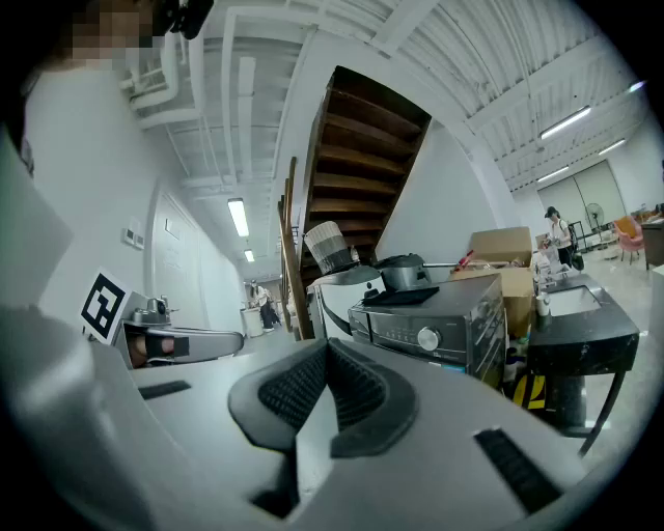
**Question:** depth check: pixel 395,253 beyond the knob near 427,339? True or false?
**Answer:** true

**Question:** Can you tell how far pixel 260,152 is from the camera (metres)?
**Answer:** It's roughly 1.416 m from the lens.

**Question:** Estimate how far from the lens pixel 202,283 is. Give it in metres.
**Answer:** I'd estimate 1.726 m.

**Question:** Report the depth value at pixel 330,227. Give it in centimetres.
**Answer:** It's roughly 137.7 cm from the lens.

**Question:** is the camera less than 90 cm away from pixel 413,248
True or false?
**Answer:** false

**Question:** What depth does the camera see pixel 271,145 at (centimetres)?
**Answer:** 137.4 cm, roughly.

